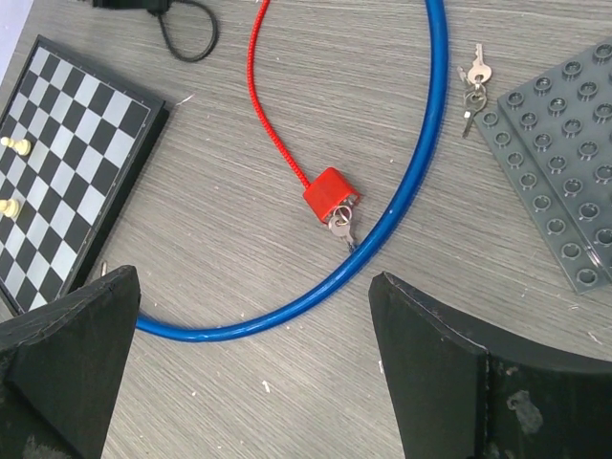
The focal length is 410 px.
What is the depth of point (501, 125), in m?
0.27
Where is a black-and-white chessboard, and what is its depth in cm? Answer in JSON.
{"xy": [89, 120], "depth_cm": 48.8}
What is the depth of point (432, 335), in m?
0.10
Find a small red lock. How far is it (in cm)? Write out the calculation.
Position in the image: (329, 193)
Opposite edges: (313, 210), (346, 181)
Size in pixels = √((346 - 313)² + (210 - 181)²) = 44 px
Physical size ≈ 3.3 cm
Depth = focal length × physical size / size in pixels = 410 × 3.3 / 44 = 30.8 cm
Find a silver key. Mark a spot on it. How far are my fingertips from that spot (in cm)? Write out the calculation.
Where the fingertips would meet: at (253, 277), depth ≈ 14.9 cm
Silver key: at (339, 229), depth ≈ 30.8 cm
Ahead = object depth - fingertip depth = 30.8 - 14.9 = 15.9 cm
Right of the fingertips ≈ 6.1 cm
Down from the fingertips ≈ -1.8 cm
Straight-line distance = √(ahead² + right² + down²) = √(15.9² + 6.1² + (-1.8)²) = 17.1 cm
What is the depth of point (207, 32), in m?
0.44
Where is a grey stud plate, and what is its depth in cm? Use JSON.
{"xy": [574, 128], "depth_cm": 23.9}
